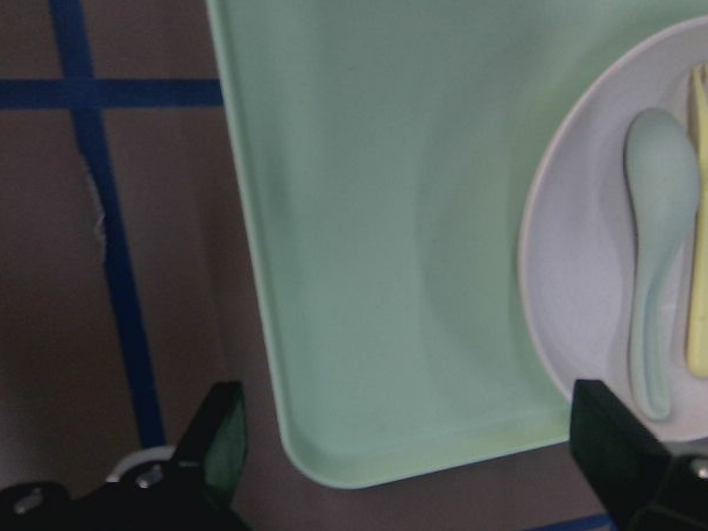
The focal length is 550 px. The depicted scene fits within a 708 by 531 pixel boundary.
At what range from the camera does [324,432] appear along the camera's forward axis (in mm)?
233

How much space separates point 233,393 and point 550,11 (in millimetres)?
195

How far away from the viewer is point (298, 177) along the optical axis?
208 millimetres

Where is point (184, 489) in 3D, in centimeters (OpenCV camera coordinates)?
(-3.1, 4.1, 10.0)

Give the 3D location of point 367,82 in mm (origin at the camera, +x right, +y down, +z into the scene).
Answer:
(5, -70, 208)

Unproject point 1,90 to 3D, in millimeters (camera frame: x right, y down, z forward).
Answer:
(-116, -58, 182)

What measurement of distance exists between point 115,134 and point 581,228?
0.195 meters

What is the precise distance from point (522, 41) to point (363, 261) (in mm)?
111

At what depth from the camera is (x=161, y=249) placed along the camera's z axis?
0.206 metres

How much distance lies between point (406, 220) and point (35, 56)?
143 millimetres

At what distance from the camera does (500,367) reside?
25.3 centimetres

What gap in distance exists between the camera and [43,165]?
0.623ft

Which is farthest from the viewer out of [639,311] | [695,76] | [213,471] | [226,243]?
[639,311]

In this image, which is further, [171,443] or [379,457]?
[379,457]

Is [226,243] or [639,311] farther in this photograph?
[639,311]

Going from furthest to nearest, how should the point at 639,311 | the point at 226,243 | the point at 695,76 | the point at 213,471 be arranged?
1. the point at 639,311
2. the point at 695,76
3. the point at 226,243
4. the point at 213,471

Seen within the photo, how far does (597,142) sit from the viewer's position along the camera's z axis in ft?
0.775

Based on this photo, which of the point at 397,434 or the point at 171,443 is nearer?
the point at 171,443

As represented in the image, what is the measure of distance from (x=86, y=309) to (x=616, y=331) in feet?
0.774

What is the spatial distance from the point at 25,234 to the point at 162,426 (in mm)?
89

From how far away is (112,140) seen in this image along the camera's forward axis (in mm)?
194

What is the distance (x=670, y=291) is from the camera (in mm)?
261

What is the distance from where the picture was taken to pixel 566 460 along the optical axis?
0.919 feet
